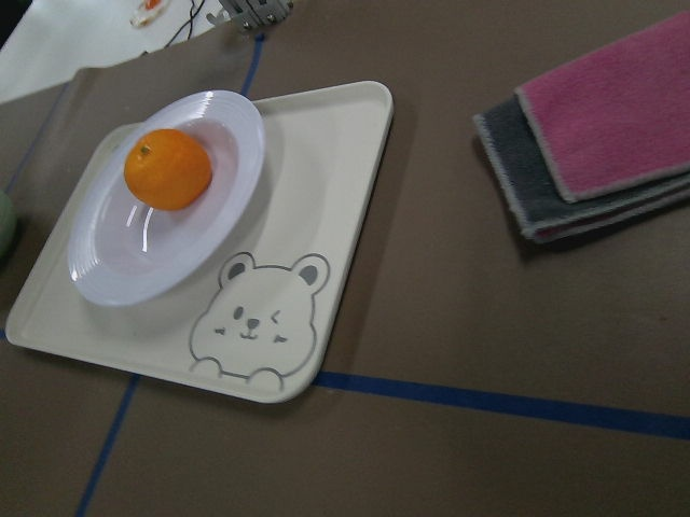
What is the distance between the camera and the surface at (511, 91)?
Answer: 0.351 metres or so.
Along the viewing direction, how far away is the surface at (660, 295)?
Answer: It's roughly 0.251 metres from the lens.
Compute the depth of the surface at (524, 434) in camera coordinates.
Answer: The depth is 0.252 metres.
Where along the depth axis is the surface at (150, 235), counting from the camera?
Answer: It's 0.476 metres away.
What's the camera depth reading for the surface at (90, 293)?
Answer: Looks like 0.437 metres.
